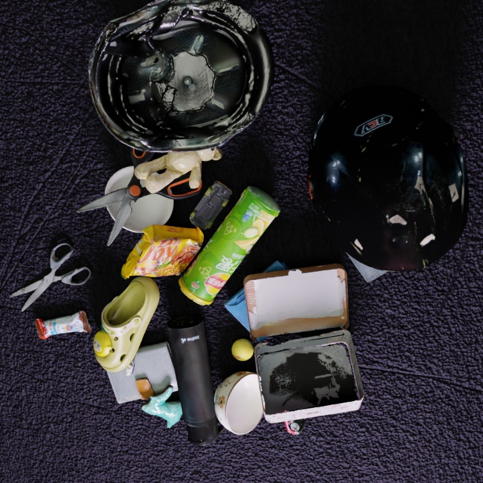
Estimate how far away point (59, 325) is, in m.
1.149
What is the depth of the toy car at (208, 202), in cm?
107.0
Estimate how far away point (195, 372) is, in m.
1.118
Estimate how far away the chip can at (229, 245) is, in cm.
106.6
